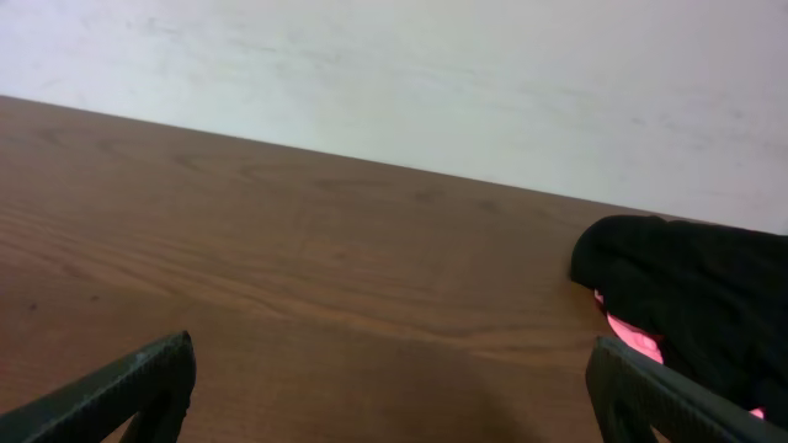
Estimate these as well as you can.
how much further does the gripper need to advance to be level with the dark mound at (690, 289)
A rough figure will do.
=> About 9 in.
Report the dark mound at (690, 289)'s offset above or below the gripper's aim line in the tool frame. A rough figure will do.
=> Down: 5 in.
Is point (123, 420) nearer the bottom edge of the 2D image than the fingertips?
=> Yes.
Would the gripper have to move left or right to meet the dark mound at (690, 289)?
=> Right.
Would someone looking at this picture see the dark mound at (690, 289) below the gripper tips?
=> No.
